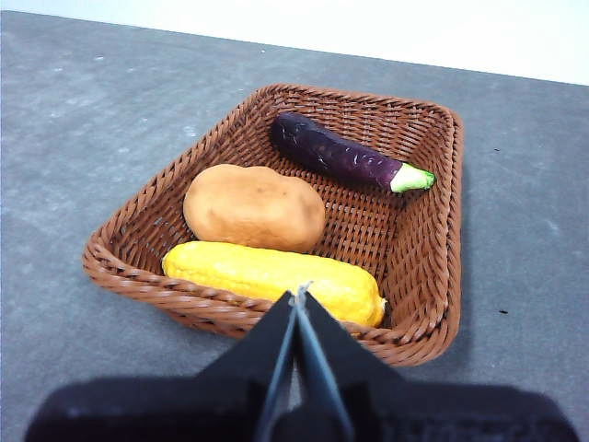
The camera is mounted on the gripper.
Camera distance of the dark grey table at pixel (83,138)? 43.5 centimetres
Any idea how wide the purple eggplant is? 3.6 centimetres
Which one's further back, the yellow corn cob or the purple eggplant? the purple eggplant
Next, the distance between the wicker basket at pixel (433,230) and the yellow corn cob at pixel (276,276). 9.8 centimetres
